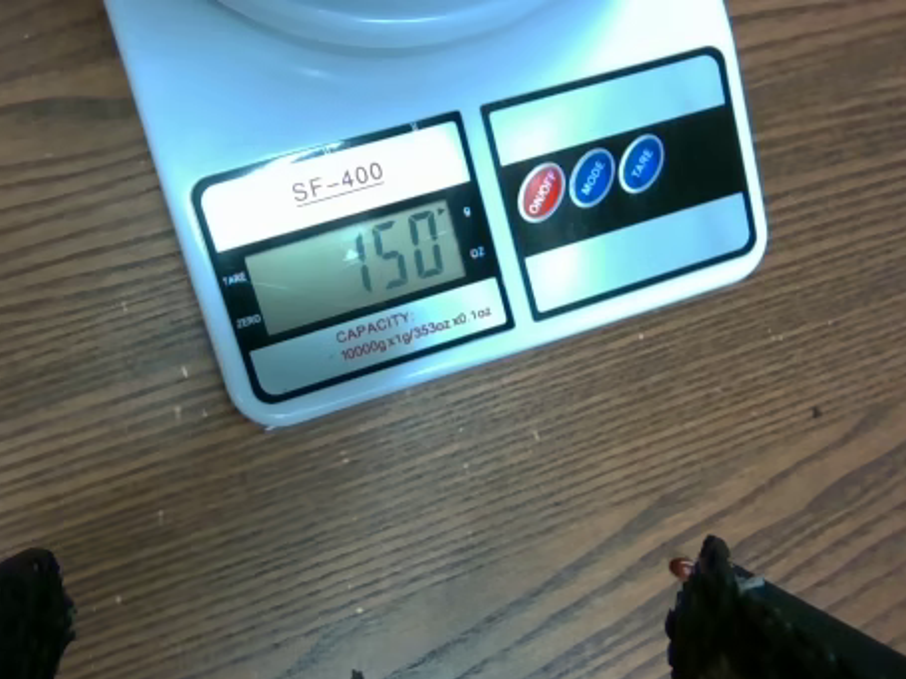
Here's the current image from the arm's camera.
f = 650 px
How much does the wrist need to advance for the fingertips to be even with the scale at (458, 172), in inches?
3.7 inches from the fingertips.
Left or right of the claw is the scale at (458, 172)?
It's right for the scale at (458, 172).
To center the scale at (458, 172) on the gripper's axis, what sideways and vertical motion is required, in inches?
Move 0.7 inches to the right and 1.7 inches up.
